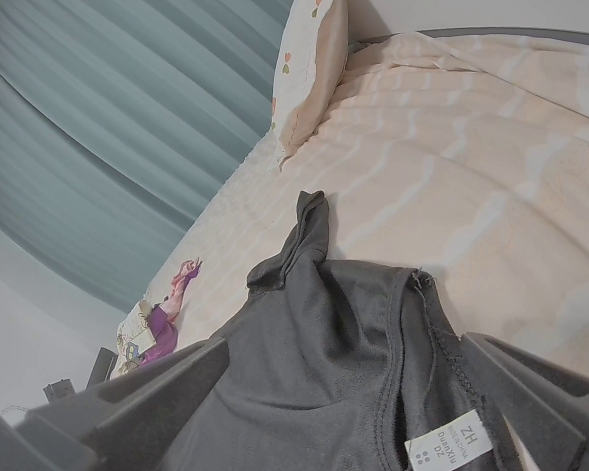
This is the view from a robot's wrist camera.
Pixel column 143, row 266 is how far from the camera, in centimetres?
220.6 centimetres from the camera.
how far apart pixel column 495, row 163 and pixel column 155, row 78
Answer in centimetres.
approx 170.5 centimetres
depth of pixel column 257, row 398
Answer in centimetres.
21.1 centimetres or so.
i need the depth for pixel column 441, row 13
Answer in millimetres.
Close to 208 millimetres.
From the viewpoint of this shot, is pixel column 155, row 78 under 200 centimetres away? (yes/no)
yes
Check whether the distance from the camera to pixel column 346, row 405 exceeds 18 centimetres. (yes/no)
no
